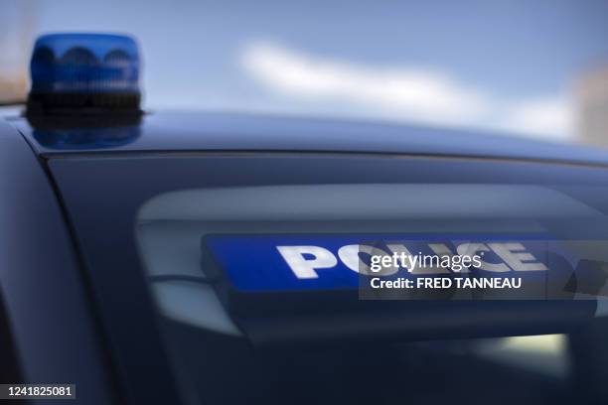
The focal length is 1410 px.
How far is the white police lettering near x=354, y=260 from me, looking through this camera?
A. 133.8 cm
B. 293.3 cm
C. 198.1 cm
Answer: A. 133.8 cm
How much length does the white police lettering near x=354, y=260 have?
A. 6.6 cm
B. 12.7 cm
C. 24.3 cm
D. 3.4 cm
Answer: C. 24.3 cm
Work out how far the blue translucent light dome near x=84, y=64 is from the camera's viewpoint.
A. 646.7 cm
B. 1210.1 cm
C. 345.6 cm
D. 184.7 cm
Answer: D. 184.7 cm
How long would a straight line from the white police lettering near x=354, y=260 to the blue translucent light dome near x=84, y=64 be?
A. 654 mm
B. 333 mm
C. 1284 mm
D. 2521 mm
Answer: A. 654 mm
